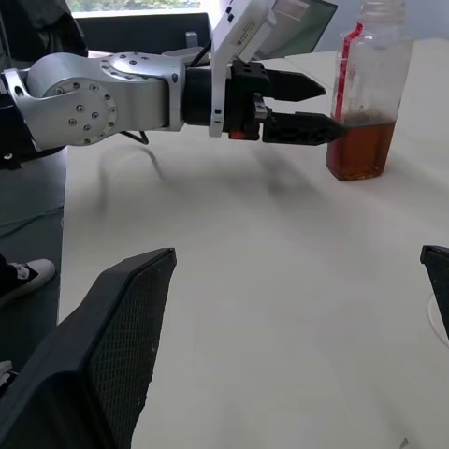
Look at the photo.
the drink @ (357, 156), width
Answer:
61 mm.
Give me the depth of the drink @ (357, 156).
Answer:
369 mm.
Please report the distance between the lens and the bottle @ (374, 58).
Answer:
313 mm.
